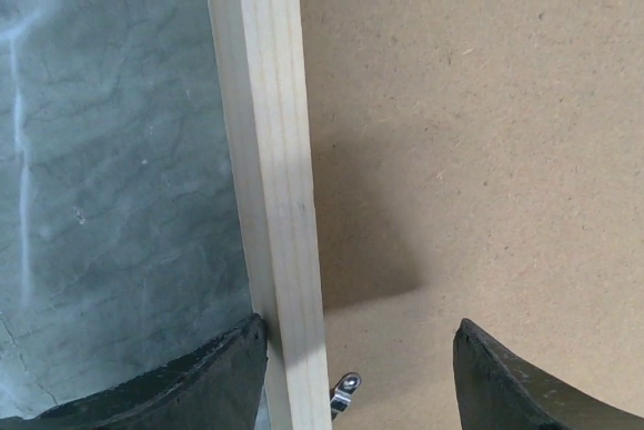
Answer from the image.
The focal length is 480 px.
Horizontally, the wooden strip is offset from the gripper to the left.
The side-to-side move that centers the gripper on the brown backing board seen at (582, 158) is 0.08 meters right.
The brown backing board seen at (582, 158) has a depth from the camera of 0.18 meters.
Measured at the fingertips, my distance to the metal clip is 0.04 meters.
